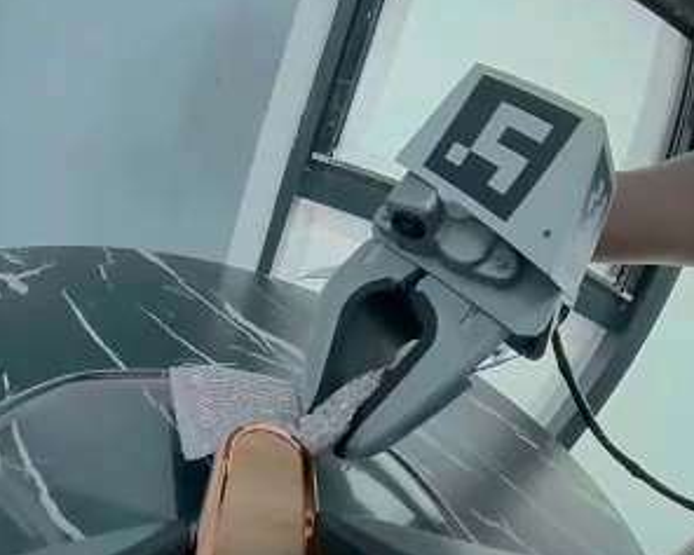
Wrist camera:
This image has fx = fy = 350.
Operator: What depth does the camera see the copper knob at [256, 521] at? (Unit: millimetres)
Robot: ~91 mm.
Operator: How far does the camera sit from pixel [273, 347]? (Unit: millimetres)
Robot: ~340 mm.
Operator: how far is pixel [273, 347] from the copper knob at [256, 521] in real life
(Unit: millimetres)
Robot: ~254 mm.
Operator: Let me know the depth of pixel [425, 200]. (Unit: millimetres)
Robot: ~171 mm.
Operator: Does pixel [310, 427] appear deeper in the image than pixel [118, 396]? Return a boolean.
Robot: False
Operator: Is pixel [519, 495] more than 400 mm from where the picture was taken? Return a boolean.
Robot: False
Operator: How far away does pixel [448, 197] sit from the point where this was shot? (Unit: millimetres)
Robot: ~166 mm.
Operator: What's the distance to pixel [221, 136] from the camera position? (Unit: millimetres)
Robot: ~521 mm.
